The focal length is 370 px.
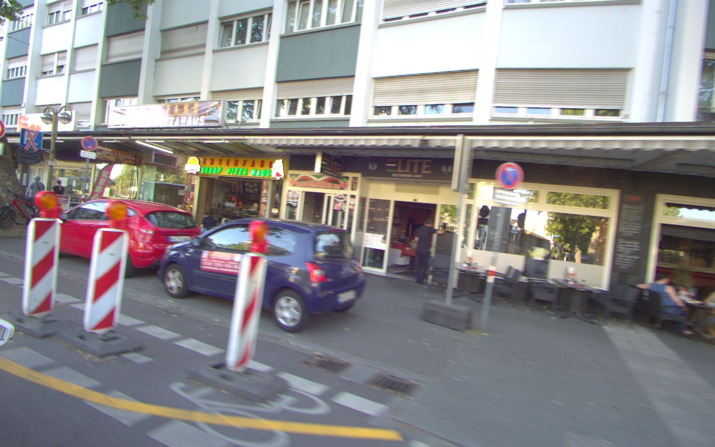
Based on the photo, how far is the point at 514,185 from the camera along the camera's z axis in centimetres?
599

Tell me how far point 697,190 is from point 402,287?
714 cm

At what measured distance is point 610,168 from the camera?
8748mm

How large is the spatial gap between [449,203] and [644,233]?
4627 millimetres

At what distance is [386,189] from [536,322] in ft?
19.2

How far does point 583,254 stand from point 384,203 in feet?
18.2

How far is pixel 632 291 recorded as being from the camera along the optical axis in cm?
789

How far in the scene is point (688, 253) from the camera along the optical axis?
12.9 meters

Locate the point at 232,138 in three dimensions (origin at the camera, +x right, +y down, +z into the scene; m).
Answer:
(-3.72, -2.69, 10.78)

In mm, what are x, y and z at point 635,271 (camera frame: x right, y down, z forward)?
(6492, 864, 8617)

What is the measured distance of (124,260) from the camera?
13.1 ft

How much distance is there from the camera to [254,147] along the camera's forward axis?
39.7 feet

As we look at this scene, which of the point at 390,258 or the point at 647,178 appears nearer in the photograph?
the point at 647,178

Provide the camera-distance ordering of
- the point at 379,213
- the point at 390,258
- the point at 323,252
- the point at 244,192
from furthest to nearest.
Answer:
the point at 244,192, the point at 390,258, the point at 379,213, the point at 323,252

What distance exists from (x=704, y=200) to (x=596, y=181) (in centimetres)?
232

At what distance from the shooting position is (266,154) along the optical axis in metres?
12.9

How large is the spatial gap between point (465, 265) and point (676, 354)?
13.6 feet

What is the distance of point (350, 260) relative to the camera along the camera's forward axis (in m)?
5.77

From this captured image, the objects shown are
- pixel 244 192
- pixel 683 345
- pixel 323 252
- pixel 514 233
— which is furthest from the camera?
pixel 244 192

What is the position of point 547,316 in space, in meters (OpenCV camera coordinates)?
(4.19, 1.77, 8.17)

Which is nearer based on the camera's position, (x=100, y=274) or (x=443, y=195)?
(x=100, y=274)

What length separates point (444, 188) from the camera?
1075cm
